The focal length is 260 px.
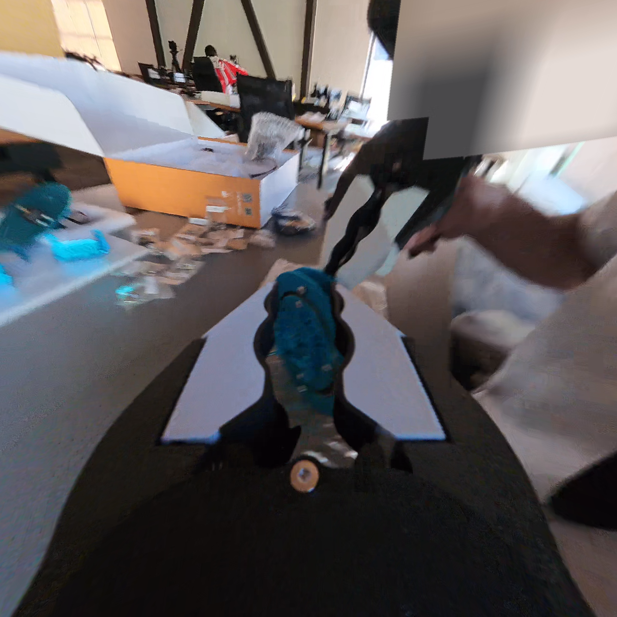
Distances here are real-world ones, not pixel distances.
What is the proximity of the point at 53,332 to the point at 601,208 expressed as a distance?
1.833 feet

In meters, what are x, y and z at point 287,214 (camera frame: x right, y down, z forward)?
(-0.041, -0.185, 0.510)

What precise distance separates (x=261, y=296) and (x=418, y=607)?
101 mm

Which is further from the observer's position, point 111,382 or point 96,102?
point 96,102

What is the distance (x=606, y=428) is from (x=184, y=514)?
9.72 inches

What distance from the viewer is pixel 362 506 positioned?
47mm

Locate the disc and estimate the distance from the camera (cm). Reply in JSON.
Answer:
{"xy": [307, 334], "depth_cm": 19.4}

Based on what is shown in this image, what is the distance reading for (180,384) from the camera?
7.5 centimetres

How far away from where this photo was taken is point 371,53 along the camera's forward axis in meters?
4.53

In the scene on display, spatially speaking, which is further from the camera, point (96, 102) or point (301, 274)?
point (96, 102)

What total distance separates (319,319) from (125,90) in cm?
89.3

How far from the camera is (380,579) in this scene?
0.129 ft

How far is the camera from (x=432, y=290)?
0.41 m

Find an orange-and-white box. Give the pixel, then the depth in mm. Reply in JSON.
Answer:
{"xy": [187, 190], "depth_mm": 470}

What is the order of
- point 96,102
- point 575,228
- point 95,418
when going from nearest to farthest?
1. point 95,418
2. point 575,228
3. point 96,102

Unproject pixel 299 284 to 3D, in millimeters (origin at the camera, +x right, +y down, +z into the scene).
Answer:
(-7, -17, 187)

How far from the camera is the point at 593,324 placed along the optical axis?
0.627 feet

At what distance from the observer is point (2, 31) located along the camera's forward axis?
779mm

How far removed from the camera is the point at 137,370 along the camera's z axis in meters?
0.24
